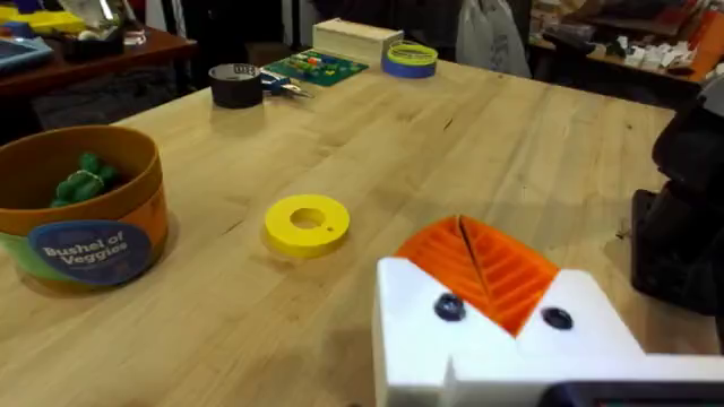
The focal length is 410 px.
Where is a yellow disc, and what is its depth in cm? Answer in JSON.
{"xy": [308, 218], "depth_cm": 45.0}
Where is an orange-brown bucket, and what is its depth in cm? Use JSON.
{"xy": [88, 243], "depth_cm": 31.6}
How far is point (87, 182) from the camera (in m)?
0.350
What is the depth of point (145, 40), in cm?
132.1
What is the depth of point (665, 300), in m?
0.388
